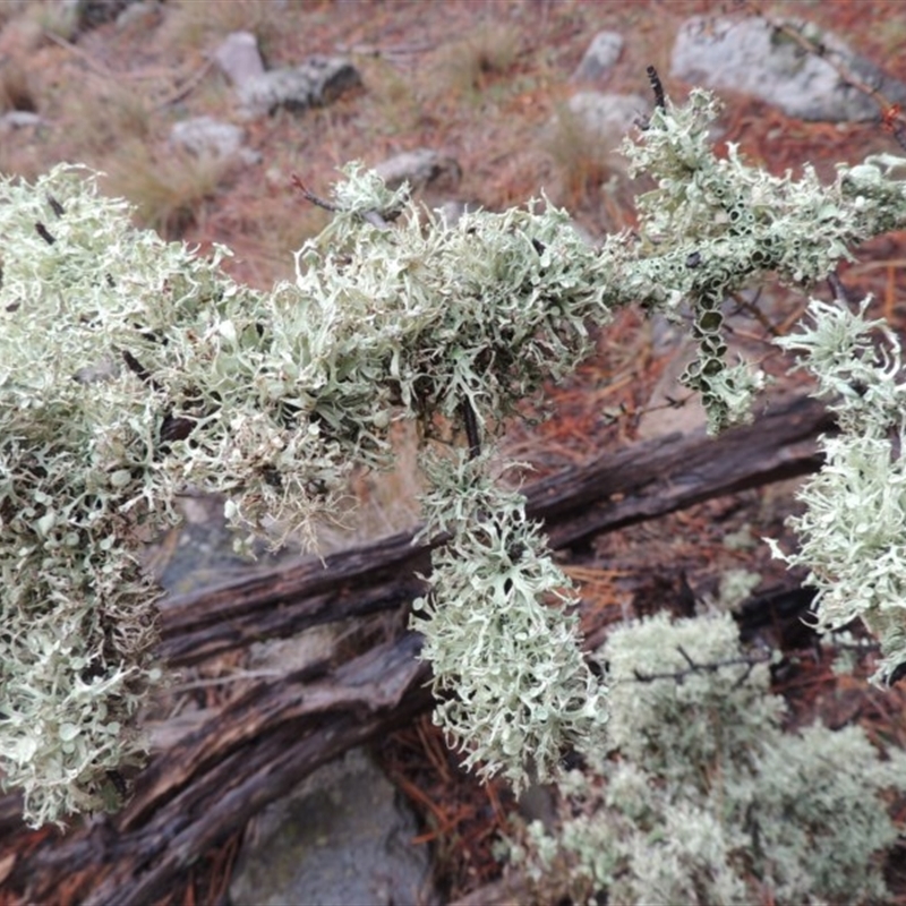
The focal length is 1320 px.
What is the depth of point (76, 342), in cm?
103.4
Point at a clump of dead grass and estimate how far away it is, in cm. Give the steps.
Location: (165, 185)
Edges: (107, 173), (215, 195)
Apparent size = √((215 − 107)² + (195 − 173)²) = 110 px
Physical size ≈ 19.8 cm
Depth = focal length × physical size / apparent size = 1320 × 19.8 / 110 = 237.6 cm
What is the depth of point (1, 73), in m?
2.91
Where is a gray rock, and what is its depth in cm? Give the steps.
Location: (298, 86)
Edges: (239, 101), (358, 71)
Apparent size = √((358 − 239)² + (101 − 71)²) = 123 px
Physical size ≈ 24.1 cm
Depth = focal length × physical size / apparent size = 1320 × 24.1 / 123 = 258.6 cm
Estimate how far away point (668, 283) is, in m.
1.04
